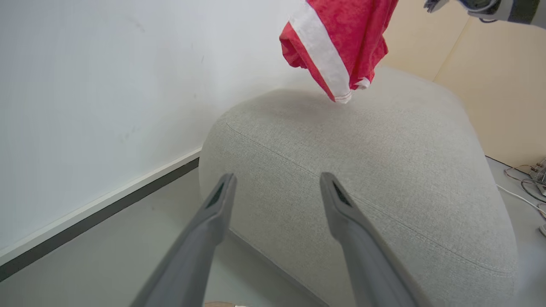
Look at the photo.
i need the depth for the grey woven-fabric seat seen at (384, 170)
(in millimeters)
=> It's roughly 322 millimeters from the lens.
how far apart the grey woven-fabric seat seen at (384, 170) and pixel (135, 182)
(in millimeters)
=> Around 595 millimeters.
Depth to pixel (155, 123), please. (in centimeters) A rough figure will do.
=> Looks like 53 centimeters.
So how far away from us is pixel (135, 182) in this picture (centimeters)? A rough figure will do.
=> Roughly 56 centimeters.
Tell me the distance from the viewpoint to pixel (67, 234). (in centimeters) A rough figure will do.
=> It's about 46 centimeters away.
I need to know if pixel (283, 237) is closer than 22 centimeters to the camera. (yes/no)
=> No.
